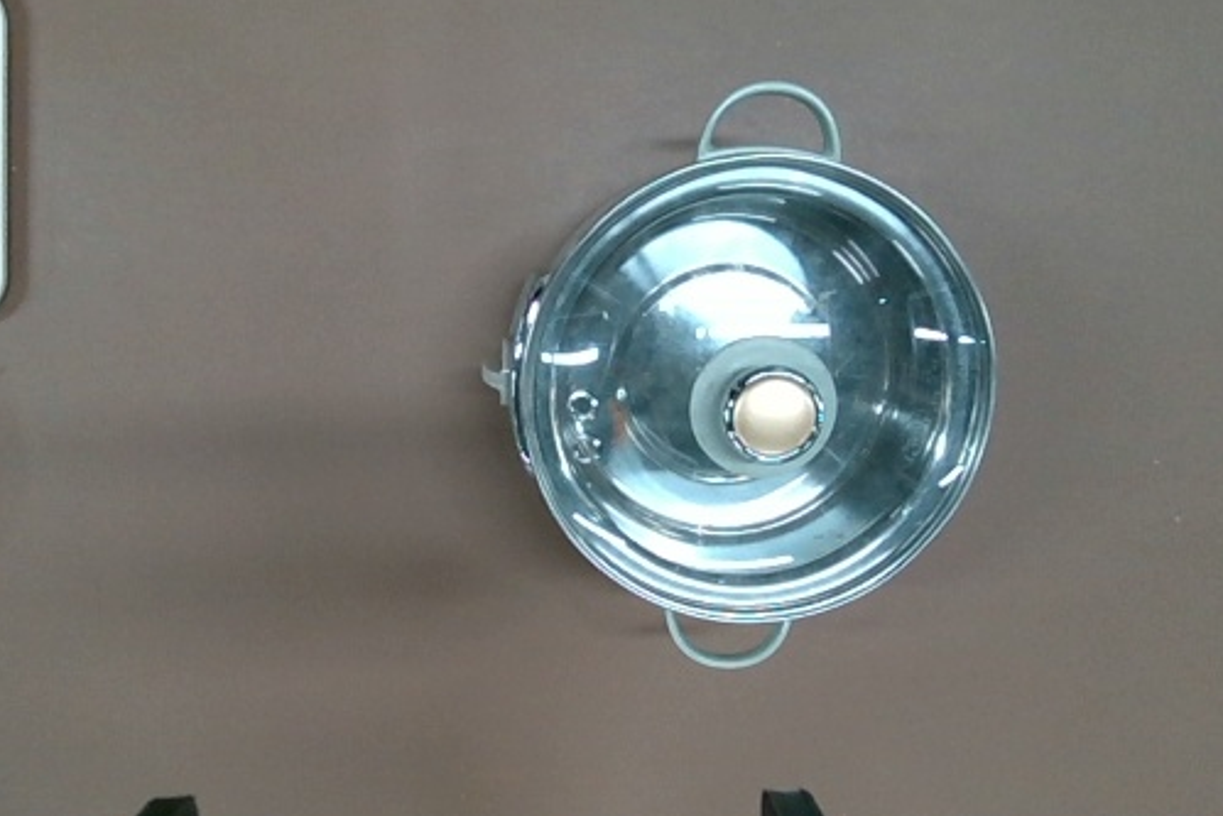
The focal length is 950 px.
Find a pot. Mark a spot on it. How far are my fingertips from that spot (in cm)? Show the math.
Where the fingertips would meet: at (482, 809), depth ≈ 16.4 cm
Pot: at (743, 381), depth ≈ 44.5 cm
Ahead = object depth - fingertip depth = 44.5 - 16.4 = 28.1 cm
Right of the fingertips ≈ 10.4 cm
Down from the fingertips ≈ -9.9 cm
Straight-line distance = √(ahead² + right² + down²) = √(28.1² + 10.4² + (-9.9)²) = 31.6 cm
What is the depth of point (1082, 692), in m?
0.647
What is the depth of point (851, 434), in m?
0.554
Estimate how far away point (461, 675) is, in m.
0.661
